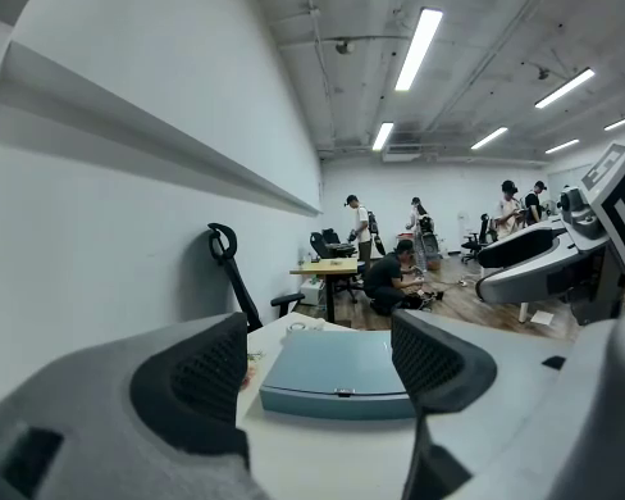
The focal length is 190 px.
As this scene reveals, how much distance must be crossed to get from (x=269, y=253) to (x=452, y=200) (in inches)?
220.26

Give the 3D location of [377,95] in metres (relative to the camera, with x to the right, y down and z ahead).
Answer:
(1.173, -2.733, 2.661)

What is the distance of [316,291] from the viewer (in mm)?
2926

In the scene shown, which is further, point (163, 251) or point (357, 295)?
point (357, 295)

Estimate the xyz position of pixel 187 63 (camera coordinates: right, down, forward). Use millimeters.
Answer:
(-494, -687, 448)

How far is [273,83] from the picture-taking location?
4.606ft

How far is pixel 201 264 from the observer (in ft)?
3.003

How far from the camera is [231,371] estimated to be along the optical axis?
76mm

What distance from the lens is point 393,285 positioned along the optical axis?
222.6cm

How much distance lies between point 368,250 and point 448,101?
347.7cm

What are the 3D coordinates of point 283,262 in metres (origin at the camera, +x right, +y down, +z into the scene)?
(-0.344, 0.149, 2.304)

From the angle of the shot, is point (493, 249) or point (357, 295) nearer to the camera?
point (493, 249)

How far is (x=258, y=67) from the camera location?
3.432 feet

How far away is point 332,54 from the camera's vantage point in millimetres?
1725

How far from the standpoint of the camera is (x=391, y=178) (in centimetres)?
506.8

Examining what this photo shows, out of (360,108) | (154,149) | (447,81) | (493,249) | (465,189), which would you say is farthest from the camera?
(465,189)

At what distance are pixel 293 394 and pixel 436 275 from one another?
13.611 feet

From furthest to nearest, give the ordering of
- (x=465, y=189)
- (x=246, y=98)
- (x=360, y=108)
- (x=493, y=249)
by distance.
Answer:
(x=465, y=189), (x=360, y=108), (x=246, y=98), (x=493, y=249)

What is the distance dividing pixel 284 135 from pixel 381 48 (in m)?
1.837

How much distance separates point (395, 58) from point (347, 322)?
3650mm

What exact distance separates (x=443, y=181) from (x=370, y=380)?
6.250 m

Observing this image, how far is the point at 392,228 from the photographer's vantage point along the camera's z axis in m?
5.153

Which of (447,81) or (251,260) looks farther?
(447,81)
